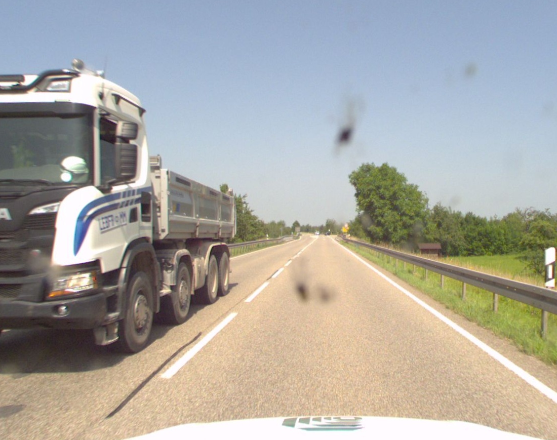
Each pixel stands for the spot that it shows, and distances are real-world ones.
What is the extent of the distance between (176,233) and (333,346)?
373 centimetres

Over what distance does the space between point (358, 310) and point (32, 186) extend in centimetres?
609

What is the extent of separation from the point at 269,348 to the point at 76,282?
8.27 ft

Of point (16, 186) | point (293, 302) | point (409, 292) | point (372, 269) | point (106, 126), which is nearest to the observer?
point (106, 126)

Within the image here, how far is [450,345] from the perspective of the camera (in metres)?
6.22

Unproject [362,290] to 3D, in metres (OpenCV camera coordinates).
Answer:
(2.16, 1.81, 12.41)

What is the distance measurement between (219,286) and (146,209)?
4977 mm

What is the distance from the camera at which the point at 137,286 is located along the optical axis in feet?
21.3

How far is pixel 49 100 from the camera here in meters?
6.40

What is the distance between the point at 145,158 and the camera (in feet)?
26.8

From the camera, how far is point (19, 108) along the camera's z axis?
6.62m

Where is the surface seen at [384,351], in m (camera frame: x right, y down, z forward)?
(1.34, 1.64, 6.07)

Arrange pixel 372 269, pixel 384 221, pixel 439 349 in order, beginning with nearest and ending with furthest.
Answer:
pixel 439 349 < pixel 372 269 < pixel 384 221

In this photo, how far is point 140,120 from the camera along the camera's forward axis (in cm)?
703

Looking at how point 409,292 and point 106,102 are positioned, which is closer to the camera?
point 106,102

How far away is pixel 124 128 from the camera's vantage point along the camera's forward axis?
661 cm

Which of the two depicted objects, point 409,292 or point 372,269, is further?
point 372,269

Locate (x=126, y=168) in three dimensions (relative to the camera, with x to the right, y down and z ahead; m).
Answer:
(-1.96, -0.64, 6.57)

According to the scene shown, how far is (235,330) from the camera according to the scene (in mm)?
7701

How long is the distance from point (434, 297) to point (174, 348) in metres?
6.51

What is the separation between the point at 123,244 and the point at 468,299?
7.63m

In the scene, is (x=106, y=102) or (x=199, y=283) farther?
(x=199, y=283)

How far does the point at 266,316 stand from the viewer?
29.3 feet
